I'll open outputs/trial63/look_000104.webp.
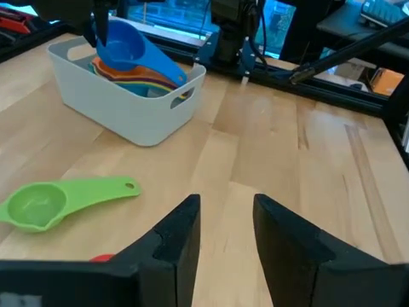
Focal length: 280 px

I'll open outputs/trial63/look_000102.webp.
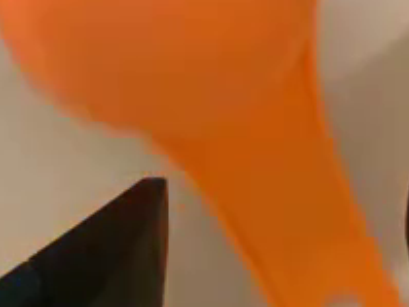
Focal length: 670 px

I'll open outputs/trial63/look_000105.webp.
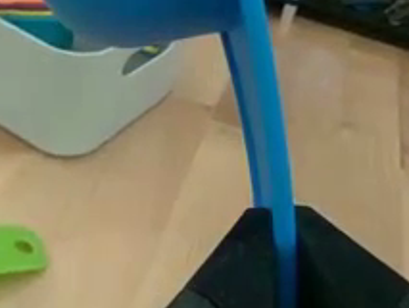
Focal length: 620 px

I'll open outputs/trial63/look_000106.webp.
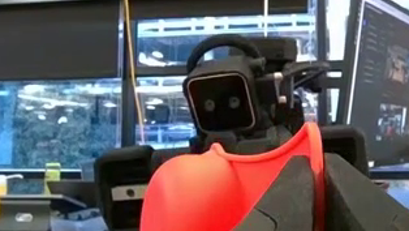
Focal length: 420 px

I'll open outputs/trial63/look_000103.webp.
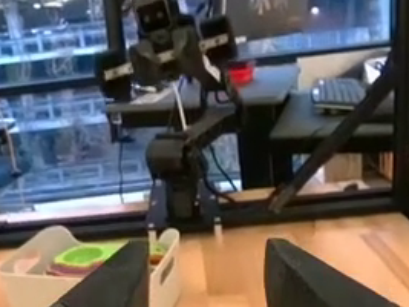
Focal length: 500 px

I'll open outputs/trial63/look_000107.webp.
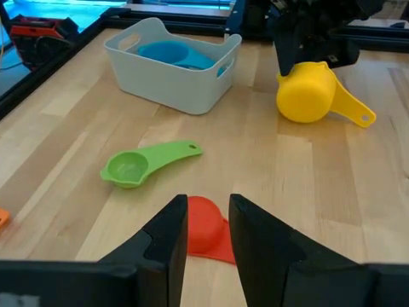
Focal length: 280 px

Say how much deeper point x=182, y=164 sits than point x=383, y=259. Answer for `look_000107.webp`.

7.9 cm

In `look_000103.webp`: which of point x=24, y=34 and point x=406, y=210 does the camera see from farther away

point x=24, y=34

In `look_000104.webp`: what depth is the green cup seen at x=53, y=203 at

27.1 cm

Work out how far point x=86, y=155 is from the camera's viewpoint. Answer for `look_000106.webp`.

368.1 cm

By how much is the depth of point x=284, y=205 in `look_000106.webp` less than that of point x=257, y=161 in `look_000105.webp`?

3.2 cm

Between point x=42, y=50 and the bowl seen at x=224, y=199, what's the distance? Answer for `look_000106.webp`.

388.7 cm

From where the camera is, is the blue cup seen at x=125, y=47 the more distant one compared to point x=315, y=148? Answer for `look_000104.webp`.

no

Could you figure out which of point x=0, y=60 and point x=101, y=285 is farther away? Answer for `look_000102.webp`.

point x=0, y=60

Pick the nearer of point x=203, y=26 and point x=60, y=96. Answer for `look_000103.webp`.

point x=203, y=26

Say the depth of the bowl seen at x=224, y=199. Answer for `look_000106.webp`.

14.6 cm

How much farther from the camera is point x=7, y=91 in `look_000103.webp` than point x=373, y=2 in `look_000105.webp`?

279.9 cm

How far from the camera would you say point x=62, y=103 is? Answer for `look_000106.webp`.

375.7 cm

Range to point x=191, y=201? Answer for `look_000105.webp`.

37.8 cm

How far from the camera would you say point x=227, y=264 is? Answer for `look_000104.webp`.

27.0 cm

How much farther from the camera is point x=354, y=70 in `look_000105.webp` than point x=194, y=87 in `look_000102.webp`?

41.4 cm

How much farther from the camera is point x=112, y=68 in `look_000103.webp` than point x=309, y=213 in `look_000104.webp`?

32.1 cm

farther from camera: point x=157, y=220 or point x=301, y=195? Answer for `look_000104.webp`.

point x=301, y=195

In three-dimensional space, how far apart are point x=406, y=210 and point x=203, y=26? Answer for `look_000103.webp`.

44.4 cm

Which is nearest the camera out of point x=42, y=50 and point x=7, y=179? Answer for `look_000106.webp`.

point x=7, y=179

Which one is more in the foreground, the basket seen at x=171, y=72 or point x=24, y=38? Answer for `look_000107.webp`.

the basket seen at x=171, y=72

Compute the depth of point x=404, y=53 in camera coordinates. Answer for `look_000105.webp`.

58.4 cm

